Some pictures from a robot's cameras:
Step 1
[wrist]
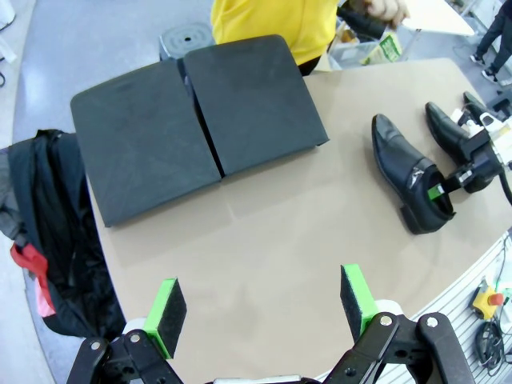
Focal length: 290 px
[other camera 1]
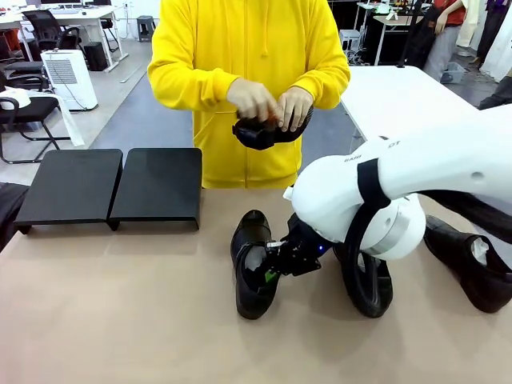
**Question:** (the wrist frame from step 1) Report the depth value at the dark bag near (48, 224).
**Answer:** It's roughly 71.1 centimetres from the lens.

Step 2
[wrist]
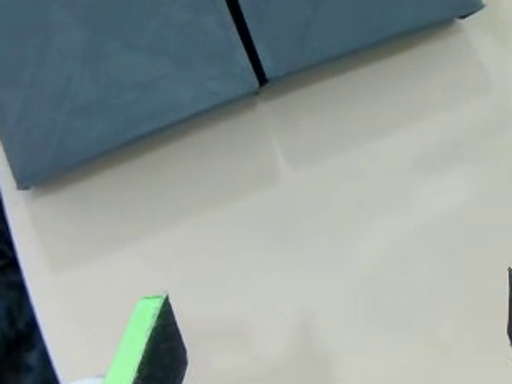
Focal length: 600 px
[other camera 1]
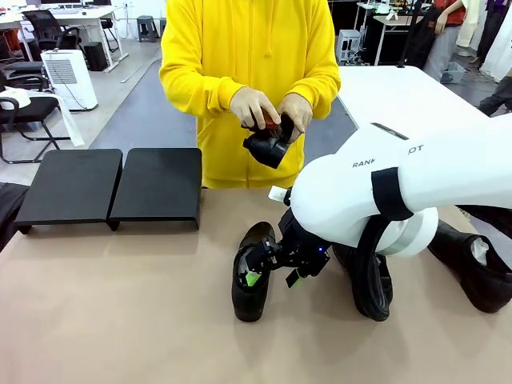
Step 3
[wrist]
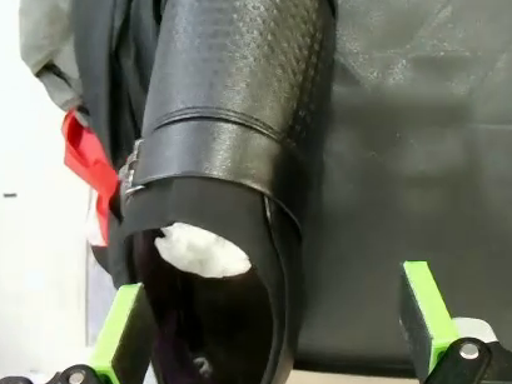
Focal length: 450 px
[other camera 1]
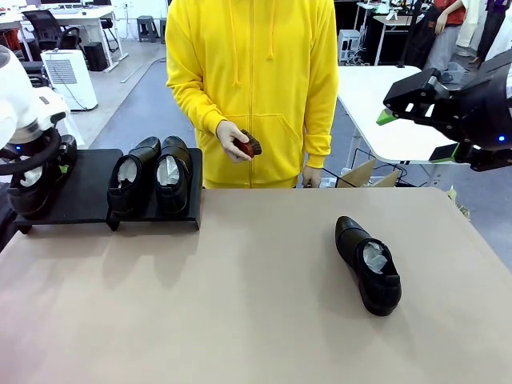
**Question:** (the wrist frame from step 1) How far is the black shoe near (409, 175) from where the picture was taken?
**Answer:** About 51.7 centimetres from the camera.

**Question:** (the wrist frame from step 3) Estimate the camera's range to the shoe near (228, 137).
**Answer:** Estimated at 16.0 centimetres.

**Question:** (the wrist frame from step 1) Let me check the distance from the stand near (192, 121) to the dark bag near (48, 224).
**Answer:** About 60.4 centimetres, straight-line.

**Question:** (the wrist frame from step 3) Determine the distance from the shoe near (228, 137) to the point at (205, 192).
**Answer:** roughly 2.1 centimetres

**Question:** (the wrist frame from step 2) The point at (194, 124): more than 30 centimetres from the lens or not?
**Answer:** yep

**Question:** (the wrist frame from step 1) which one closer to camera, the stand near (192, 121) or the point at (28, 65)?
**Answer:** The stand near (192, 121) is nearer.

